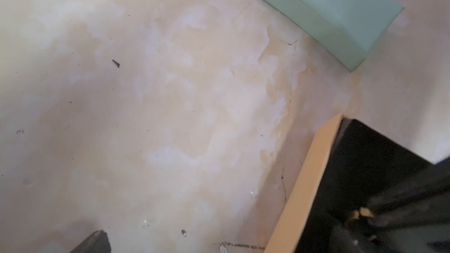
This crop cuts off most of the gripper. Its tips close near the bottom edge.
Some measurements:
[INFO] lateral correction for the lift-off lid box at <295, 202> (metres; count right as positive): +0.038
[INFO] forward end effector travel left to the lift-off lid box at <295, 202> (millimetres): 20
